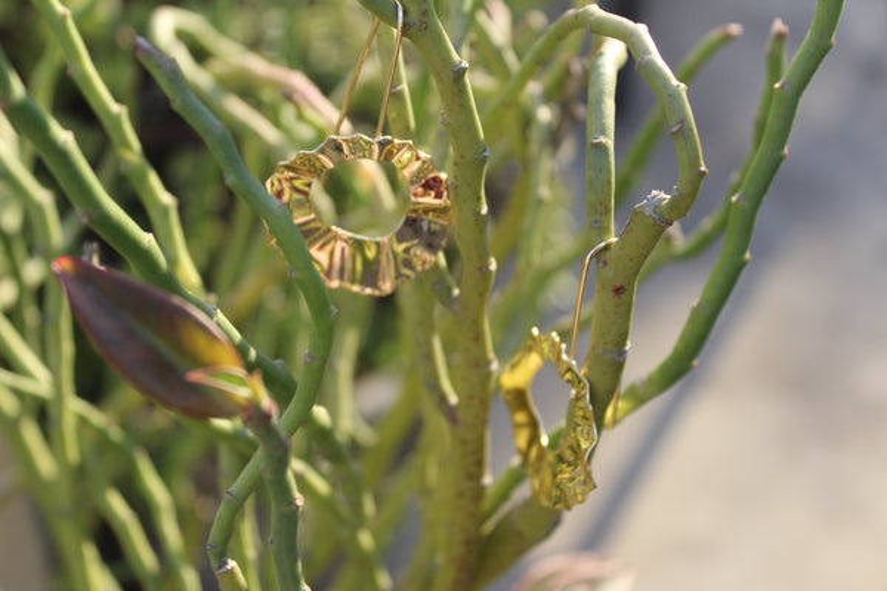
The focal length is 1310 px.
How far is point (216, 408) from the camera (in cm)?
20.0
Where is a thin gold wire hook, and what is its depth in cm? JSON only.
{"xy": [583, 293], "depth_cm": 25.9}
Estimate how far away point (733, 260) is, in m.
0.272
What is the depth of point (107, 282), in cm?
19.8
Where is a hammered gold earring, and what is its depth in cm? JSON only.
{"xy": [580, 427], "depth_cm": 26.0}
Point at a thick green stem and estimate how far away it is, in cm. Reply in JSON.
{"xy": [602, 138], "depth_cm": 24.8}
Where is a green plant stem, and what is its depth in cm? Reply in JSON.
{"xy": [291, 256], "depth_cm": 24.4}
